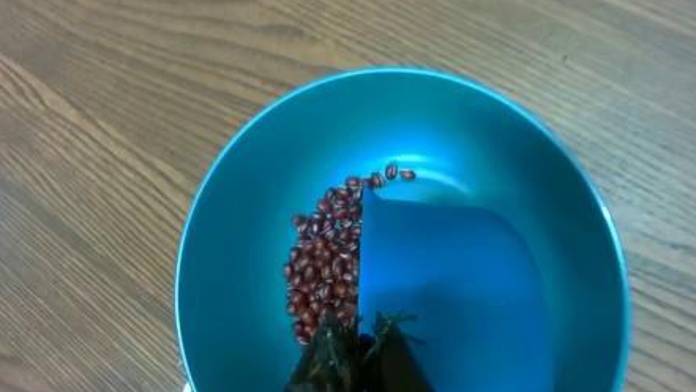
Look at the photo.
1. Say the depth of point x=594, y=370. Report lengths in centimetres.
17.6 centimetres.
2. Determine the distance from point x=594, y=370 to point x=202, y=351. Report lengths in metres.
0.147 metres.
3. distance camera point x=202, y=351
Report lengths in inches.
8.4 inches.
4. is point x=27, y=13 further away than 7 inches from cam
Yes.
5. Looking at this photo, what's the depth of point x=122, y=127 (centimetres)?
34.4 centimetres.
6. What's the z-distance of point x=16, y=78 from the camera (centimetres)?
37.3 centimetres.
